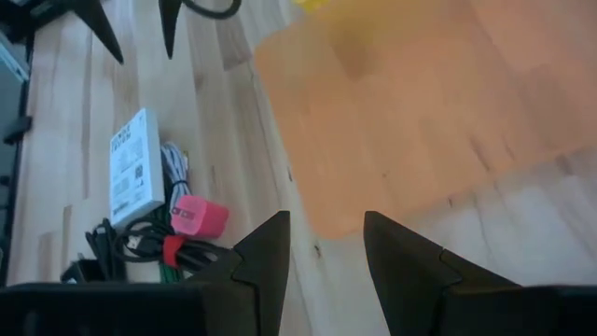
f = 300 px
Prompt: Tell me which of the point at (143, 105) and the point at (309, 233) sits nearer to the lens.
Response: the point at (309, 233)

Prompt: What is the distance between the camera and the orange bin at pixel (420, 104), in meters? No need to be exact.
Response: 0.28m

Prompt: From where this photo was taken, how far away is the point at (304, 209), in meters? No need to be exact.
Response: 0.29m

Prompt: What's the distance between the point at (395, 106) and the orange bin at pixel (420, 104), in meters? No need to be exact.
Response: 0.02m

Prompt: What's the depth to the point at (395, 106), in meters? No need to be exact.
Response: 0.28m

